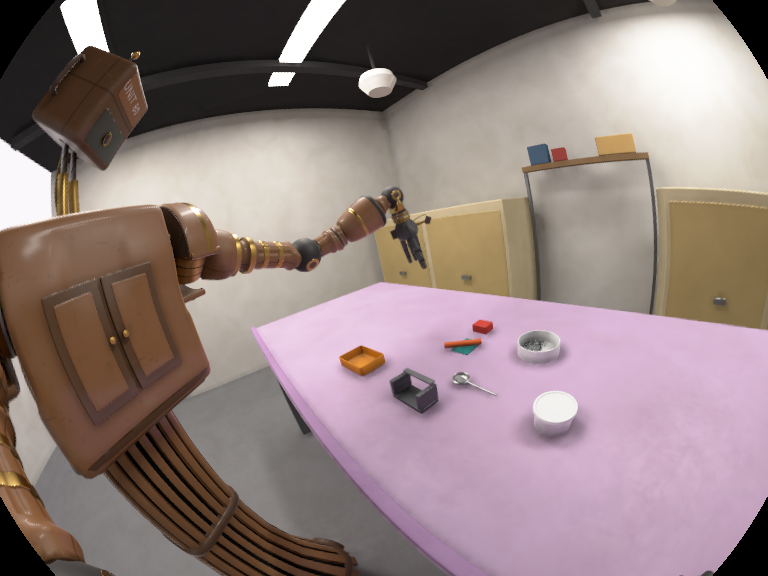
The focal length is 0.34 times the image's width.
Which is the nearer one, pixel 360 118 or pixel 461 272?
pixel 461 272

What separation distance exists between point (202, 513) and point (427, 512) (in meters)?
0.53

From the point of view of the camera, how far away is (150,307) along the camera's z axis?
0.916ft

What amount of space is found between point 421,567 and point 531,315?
1136mm

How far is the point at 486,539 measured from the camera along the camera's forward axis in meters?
0.23

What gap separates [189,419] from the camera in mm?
1806

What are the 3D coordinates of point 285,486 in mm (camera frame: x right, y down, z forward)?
(-569, 1147, 1144)

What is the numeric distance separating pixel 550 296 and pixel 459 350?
2.12 m

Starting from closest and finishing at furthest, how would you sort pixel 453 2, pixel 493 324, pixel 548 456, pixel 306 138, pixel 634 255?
pixel 548 456
pixel 493 324
pixel 453 2
pixel 634 255
pixel 306 138

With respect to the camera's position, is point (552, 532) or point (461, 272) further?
point (461, 272)

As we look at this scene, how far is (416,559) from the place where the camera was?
664 mm

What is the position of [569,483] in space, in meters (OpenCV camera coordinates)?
(0.304, 0.320, 0.269)

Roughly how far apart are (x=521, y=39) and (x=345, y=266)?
3309 mm

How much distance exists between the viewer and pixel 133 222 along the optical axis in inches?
10.17

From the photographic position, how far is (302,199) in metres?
2.84

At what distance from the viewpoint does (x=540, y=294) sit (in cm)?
223.6

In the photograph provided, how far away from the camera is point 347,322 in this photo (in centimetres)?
127.0

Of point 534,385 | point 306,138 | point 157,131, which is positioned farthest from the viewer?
point 306,138

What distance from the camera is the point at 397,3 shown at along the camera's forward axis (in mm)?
1116

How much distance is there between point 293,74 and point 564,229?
2.93 m

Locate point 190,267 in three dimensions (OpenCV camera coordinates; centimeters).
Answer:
(-37.8, -4.0, 41.7)

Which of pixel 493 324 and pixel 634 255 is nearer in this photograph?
pixel 493 324

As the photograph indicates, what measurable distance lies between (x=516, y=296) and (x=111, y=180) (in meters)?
4.13
